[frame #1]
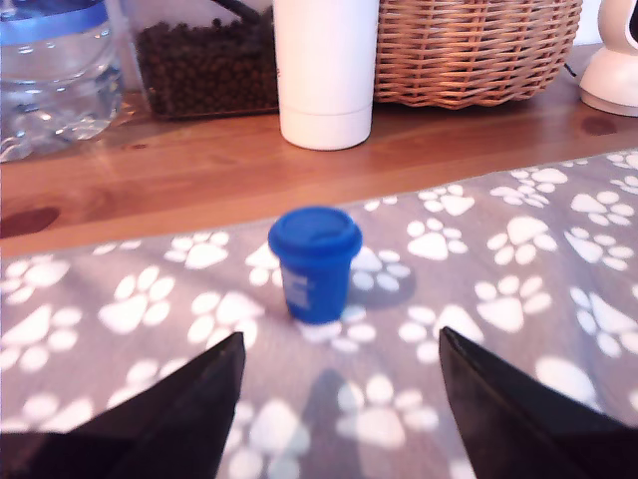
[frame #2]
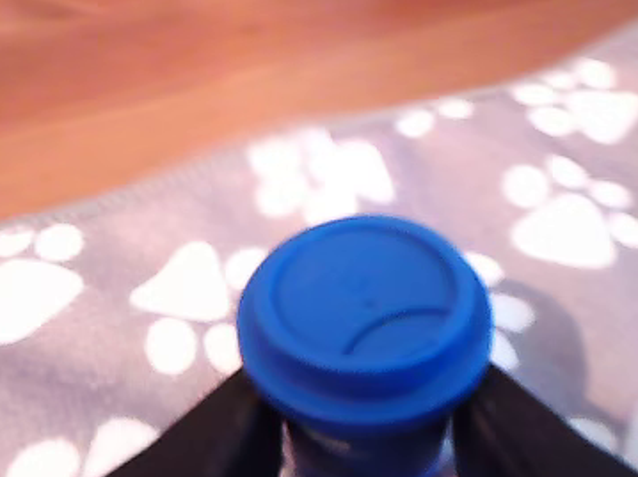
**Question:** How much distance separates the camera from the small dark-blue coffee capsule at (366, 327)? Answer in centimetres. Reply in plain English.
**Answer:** The distance from the camera to the small dark-blue coffee capsule at (366, 327) comes out to 9.9 cm.

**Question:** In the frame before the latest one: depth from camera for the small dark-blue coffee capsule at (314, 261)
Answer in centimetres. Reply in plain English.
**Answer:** The distance from the camera to the small dark-blue coffee capsule at (314, 261) comes out to 15.6 cm.

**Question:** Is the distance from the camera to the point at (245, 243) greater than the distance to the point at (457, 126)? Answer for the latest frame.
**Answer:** no

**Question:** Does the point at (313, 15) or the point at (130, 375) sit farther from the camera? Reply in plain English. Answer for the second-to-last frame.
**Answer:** When the point at (313, 15) and the point at (130, 375) are compared by camera distance, the farther is the point at (313, 15).

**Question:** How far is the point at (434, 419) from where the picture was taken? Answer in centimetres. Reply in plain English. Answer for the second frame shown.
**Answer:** The distance from the camera to the point at (434, 419) comes out to 9.9 cm.

